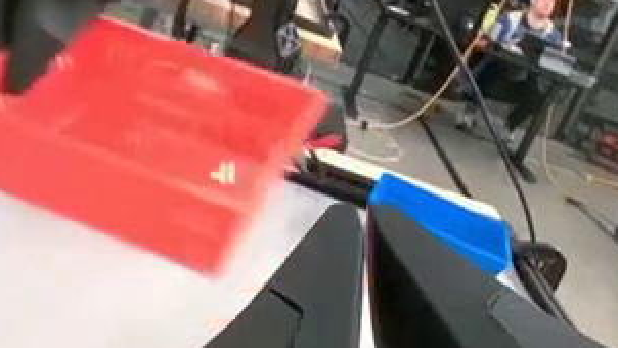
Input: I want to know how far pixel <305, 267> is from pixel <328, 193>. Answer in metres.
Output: 0.71 m
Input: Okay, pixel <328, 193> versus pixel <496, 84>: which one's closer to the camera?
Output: pixel <328, 193>
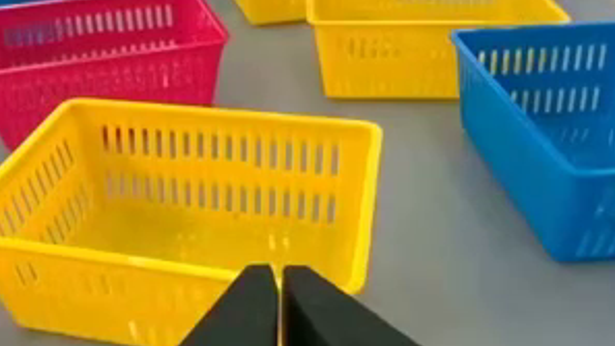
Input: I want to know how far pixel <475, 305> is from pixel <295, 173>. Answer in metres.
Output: 0.11 m
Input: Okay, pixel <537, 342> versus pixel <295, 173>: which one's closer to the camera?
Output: pixel <537, 342>
